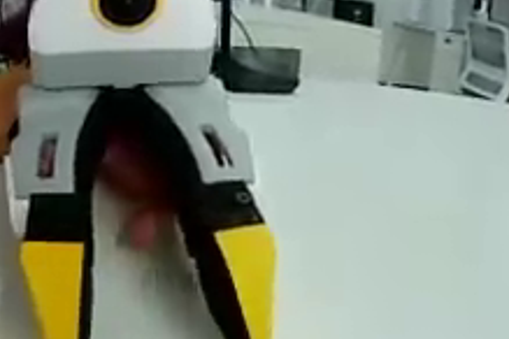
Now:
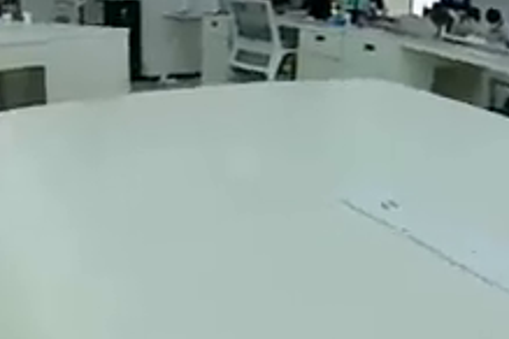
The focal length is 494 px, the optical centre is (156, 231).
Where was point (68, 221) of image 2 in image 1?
[505, 190]
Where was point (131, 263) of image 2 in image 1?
out of view
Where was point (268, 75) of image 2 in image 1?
[494, 102]
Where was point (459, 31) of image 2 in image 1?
out of view
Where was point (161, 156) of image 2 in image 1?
out of view
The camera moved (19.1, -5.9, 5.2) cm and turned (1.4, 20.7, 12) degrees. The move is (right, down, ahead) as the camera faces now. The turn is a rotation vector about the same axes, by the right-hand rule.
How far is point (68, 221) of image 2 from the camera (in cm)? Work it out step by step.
In image 1: (505, 190)
Lens distortion: too large to triangulate
Estimated depth ≈ 33.3 cm
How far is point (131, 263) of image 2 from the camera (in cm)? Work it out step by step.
In image 1: out of view, so can't triangulate
Estimated depth ≈ 28.2 cm
